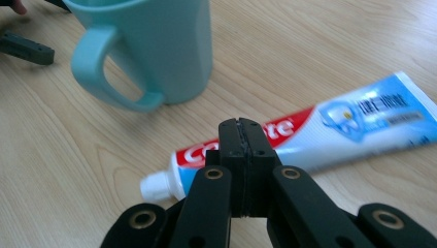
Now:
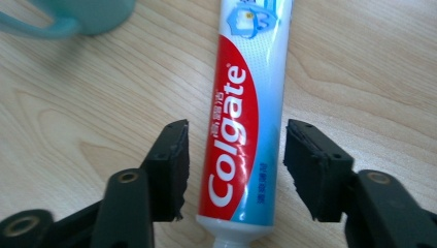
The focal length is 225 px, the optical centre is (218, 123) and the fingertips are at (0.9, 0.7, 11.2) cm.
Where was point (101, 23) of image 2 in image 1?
[179, 95]
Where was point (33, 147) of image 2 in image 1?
[105, 202]
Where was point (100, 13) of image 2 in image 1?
[182, 90]
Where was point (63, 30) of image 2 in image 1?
[152, 104]
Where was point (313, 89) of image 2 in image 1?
[378, 182]
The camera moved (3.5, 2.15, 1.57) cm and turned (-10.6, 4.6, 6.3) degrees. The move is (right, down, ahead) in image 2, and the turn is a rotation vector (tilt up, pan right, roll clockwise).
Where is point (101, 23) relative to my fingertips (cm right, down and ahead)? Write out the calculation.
Same point in image 1: (179, 95)
Lens distortion: small
Corrected for the turn = (179, 95) rotated by (10.6, -4.6, -6.3) degrees = (153, 56)
Disparity in x = 153 - 101 = 52 px
Pixels from centre = 153 - 218 = -65 px
Depth = (focal length * move right - pixels from centre * move ahead) / disparity = (225 * 3.5 - (-65) * 1.57) / 52 = (787.5 - (-102.05)) / 52 = 889.55 / 52 = 17.1 cm
Right of the camera = (x - centre x) * depth / focal length = (101 - 218) * 17.1 / 225 = -8.9 cm
Down from the camera = (y - centre y) * depth / focal length = (23 - 123) * 17.1 / 225 = -7.6 cm
From the fingertips = (right, down, depth) - fingertips = (-8.9, -7.6, 17.1) - (0.9, 0.7, 11.2) = (-9.8, -8.3, 5.9) cm
Between the fingers? no
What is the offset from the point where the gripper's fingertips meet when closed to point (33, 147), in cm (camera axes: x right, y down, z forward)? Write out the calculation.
Same point in image 1: (105, 202)
Lens distortion: small
Corrected for the turn = (105, 202) rotated by (10.6, -4.6, -6.3) degrees = (95, 173)
Disparity in x = 95 - 33 = 62 px
Pixels from centre = 95 - 218 = -123 px
Depth = (focal length * move right - pixels from centre * move ahead) / disparity = (225 * 3.5 - (-123) * 1.57) / 62 = (787.5 - (-193.11)) / 62 = 980.61 / 62 = 15.8 cm
Right of the camera = (x - centre x) * depth / focal length = (33 - 218) * 15.8 / 225 = -13.0 cm
Down from the camera = (y - centre y) * depth / focal length = (147 - 123) * 15.8 / 225 = 1.7 cm
From the fingertips = (right, down, depth) - fingertips = (-13.0, 1.7, 15.8) - (0.9, 0.7, 11.2) = (-13.9, 1.0, 4.6) cm
Between the fingers? no
